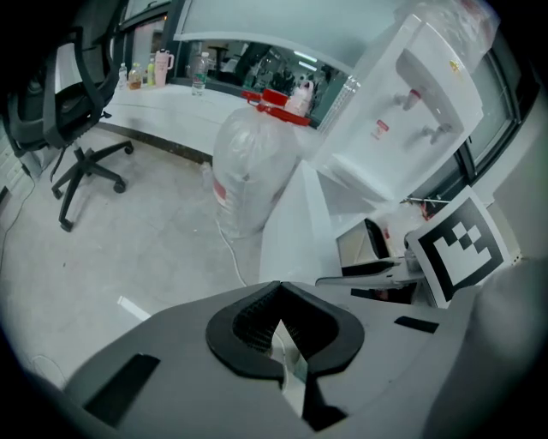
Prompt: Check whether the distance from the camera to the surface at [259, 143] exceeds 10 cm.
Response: yep

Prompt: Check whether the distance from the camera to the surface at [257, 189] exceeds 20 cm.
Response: yep

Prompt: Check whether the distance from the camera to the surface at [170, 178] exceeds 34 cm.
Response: yep

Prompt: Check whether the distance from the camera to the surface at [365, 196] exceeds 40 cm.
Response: nope

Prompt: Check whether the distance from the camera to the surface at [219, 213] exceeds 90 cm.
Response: nope

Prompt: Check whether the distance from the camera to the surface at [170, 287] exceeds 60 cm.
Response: nope

